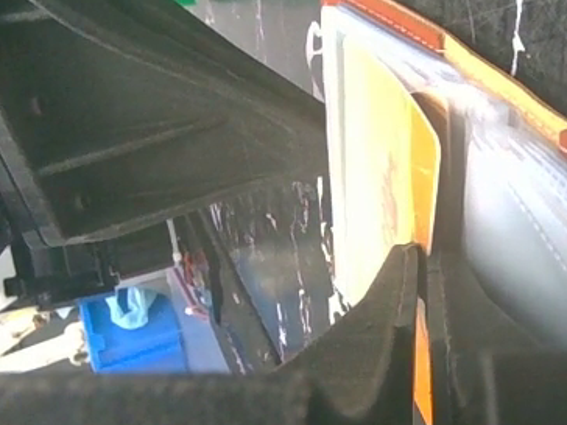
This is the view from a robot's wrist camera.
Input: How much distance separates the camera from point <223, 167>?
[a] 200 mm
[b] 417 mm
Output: [a] 200 mm
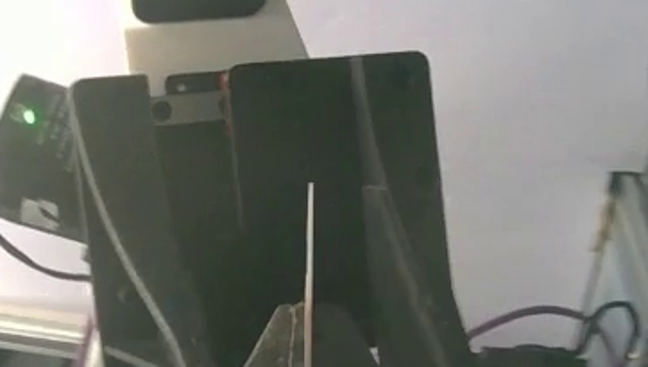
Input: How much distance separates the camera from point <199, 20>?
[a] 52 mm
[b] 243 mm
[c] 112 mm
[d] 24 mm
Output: [b] 243 mm
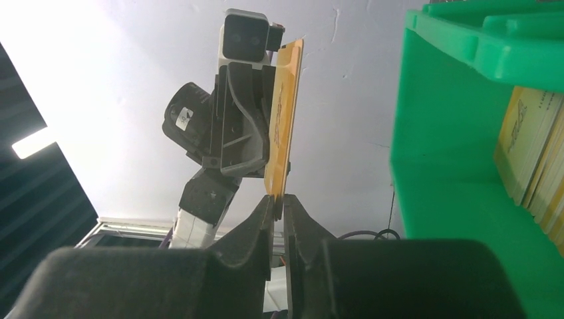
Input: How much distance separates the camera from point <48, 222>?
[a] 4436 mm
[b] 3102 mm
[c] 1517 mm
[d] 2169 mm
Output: [d] 2169 mm
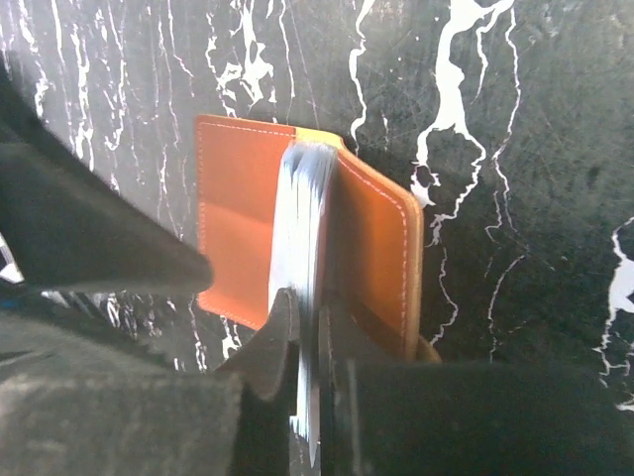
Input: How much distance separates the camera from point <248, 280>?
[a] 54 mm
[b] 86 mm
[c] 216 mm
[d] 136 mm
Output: [c] 216 mm
